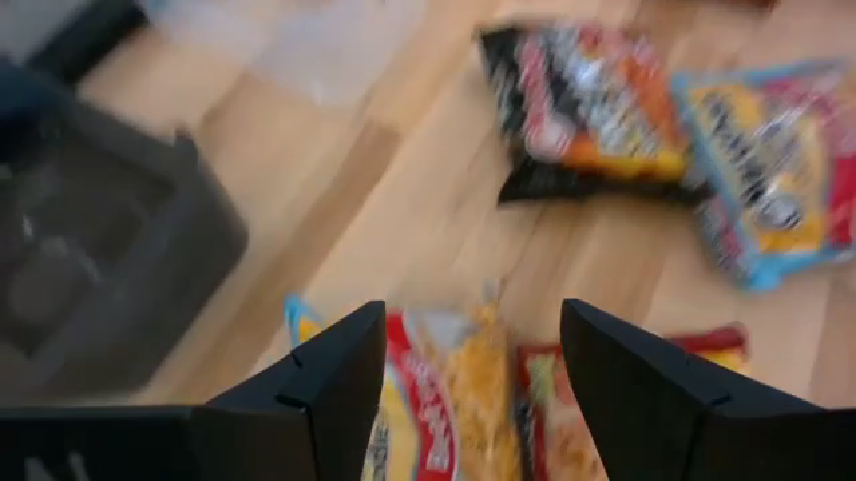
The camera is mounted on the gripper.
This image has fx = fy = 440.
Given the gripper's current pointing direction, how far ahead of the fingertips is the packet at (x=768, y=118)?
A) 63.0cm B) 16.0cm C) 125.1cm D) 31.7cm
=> B
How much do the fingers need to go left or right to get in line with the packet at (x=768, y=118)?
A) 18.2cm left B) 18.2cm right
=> B
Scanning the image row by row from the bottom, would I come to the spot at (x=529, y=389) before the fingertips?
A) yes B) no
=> A
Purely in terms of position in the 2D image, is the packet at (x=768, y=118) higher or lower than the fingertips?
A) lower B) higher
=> B
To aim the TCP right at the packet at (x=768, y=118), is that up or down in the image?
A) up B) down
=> A
